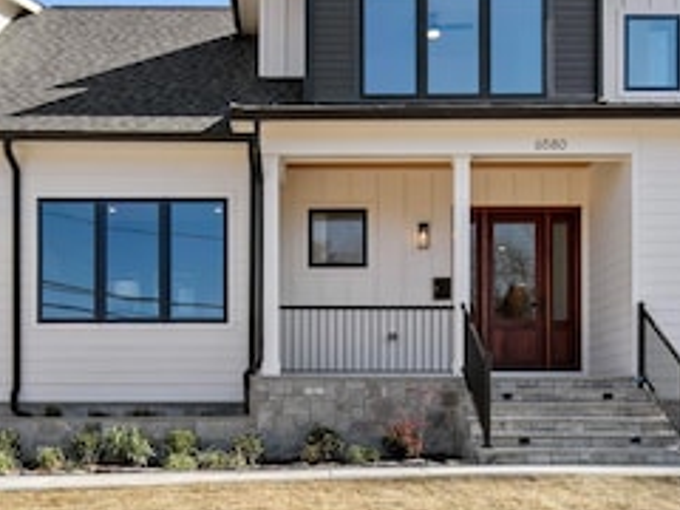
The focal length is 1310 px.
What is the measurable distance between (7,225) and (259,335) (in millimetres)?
3429

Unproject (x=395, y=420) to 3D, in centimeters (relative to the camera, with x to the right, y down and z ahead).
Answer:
(65, 192, 1542)

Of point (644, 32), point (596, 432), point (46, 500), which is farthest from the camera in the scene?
point (644, 32)

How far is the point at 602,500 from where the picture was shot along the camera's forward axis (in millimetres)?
11285

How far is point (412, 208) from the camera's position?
17.5 m

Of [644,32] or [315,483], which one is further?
[644,32]

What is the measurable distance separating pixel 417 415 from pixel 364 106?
3755 mm

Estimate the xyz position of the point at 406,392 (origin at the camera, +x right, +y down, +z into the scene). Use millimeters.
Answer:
(784, 1597, 15441)

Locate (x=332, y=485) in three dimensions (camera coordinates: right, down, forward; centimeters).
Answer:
(-6, 213, 1232)

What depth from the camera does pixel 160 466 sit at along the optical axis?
15012 millimetres

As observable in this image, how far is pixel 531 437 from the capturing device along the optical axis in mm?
14484

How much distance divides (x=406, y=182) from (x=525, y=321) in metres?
2.50

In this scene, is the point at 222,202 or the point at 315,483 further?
the point at 222,202

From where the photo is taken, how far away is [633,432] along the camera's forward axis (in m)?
14.6

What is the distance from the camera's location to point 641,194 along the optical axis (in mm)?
15690

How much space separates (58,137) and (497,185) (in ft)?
19.2

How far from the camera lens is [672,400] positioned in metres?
15.0

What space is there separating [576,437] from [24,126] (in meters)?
7.62

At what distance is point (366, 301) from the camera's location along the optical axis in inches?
688

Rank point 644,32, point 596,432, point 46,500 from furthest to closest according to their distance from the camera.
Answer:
point 644,32, point 596,432, point 46,500

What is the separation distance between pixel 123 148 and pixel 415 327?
4.37 metres

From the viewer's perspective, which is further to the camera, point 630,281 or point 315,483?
point 630,281

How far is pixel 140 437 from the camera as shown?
1516 cm
